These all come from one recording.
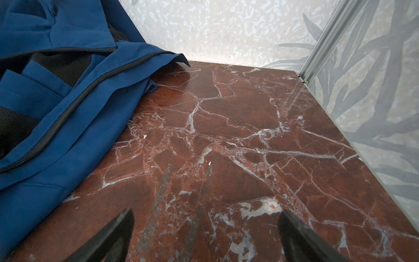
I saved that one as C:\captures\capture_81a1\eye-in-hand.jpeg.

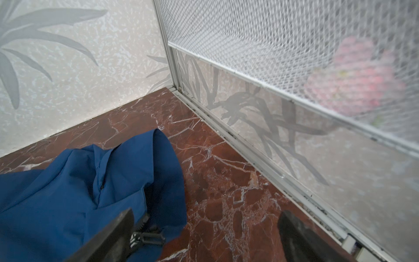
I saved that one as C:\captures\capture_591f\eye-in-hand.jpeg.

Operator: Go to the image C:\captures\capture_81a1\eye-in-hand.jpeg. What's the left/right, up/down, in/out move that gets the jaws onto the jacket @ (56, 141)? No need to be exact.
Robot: left by 16 cm, then up by 1 cm, then forward by 8 cm
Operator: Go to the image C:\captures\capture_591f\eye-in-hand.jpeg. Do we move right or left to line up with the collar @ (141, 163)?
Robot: left
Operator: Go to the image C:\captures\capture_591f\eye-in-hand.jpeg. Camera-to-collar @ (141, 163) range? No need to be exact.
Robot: about 25 cm
